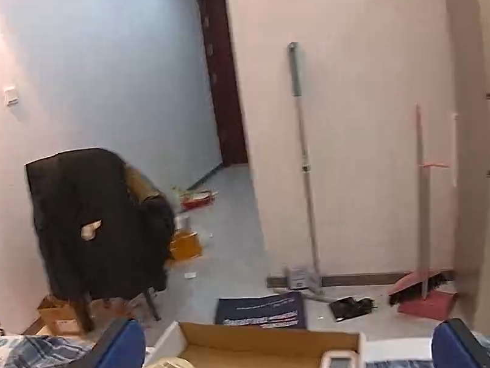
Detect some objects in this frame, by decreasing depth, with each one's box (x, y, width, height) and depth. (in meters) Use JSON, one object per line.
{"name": "orange object", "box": [170, 229, 32, 32], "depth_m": 2.340}
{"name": "cardboard box", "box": [38, 295, 95, 42], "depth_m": 1.618}
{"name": "red dustpan", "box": [389, 106, 67, 215], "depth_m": 1.493}
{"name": "black jacket", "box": [26, 148, 148, 152], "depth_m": 1.387}

